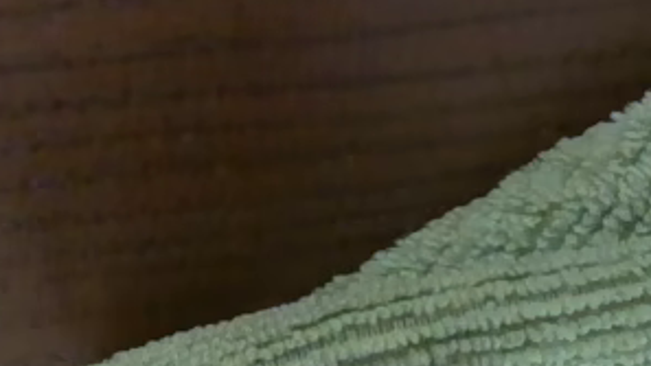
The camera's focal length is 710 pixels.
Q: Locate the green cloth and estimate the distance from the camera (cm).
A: 608,321, 7 cm
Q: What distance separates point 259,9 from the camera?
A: The distance between the lens and point 259,9 is 7 cm.
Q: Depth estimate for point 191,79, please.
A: Point 191,79 sits 8 cm from the camera.
